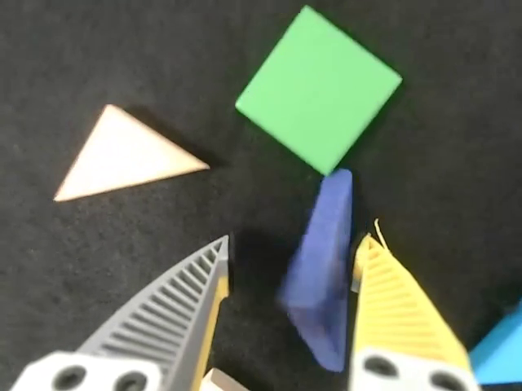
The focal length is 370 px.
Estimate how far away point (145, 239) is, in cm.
11.9
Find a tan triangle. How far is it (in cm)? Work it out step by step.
Location: (124, 154)
Edge pixels: (114, 106), (132, 185)
Size in pixels = √((132 - 114)² + (185 - 106)²) = 81 px
Actual size ≈ 2.4 cm
Depth = focal length × actual size / size in pixels = 370 × 2.4 / 81 = 11.0 cm
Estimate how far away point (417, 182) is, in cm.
11.0
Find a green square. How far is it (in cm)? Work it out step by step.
Location: (320, 87)
Edge pixels: (279, 140), (354, 42)
Size in pixels = √((354 - 279)² + (140 - 42)²) = 123 px
Actual size ≈ 3.4 cm
Depth = focal length × actual size / size in pixels = 370 × 3.4 / 123 = 10.2 cm
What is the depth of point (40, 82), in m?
0.12
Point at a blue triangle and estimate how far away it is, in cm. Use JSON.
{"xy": [495, 358], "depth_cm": 11.0}
